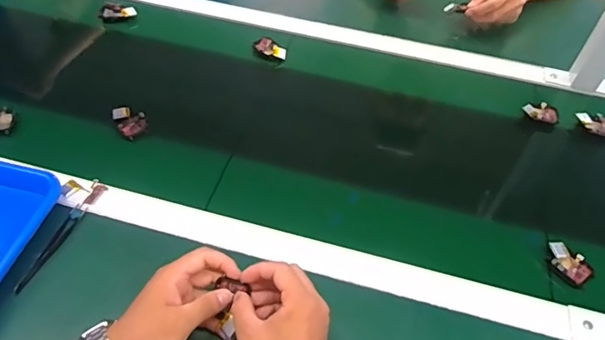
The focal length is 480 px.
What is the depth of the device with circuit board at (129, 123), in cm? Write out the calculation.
Edges: (112, 119), (146, 119)
True size across the view ≈ 4.8 cm
Size in pixels = 146 - 112 = 34 px
Distance from the camera = focal length * true size / size in pixels = 480 * 4.8 / 34 = 67.8 cm
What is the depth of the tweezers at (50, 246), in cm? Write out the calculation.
Edges: (82, 205), (17, 294)
True size across the view ≈ 12.4 cm
Size in pixels = sqrt((82 - 17)^2 + (294 - 205)^2) = 110 px
Distance from the camera = focal length * true size / size in pixels = 480 * 12.4 / 110 = 54.1 cm
